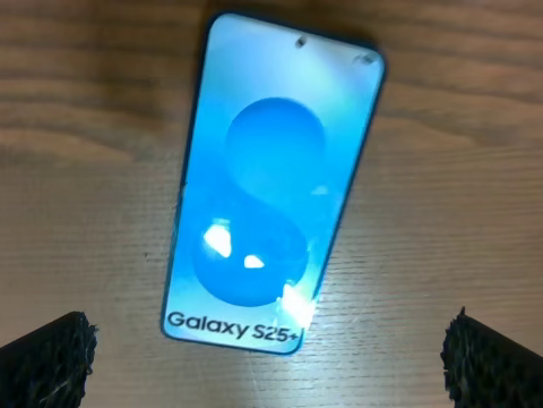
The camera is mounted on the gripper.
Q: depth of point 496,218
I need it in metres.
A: 0.189
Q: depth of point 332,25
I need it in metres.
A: 0.151
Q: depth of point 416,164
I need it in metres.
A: 0.175
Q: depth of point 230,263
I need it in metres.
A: 0.176
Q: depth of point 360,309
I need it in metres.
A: 0.202
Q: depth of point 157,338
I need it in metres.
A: 0.197
